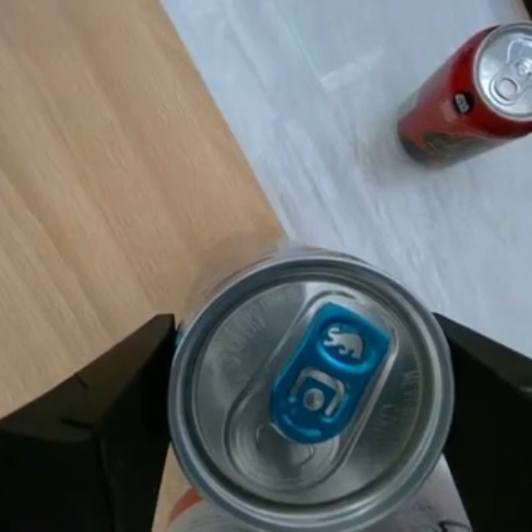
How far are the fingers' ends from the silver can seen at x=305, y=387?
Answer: About 1.0 in
